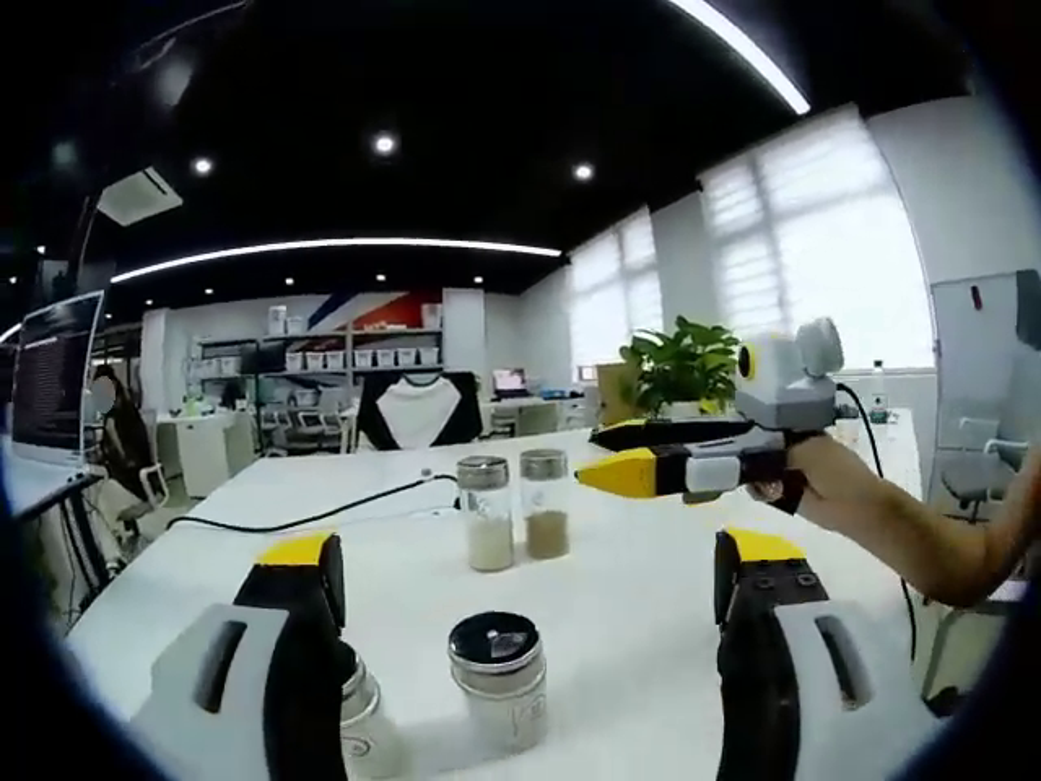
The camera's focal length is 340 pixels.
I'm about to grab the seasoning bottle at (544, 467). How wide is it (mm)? 49 millimetres
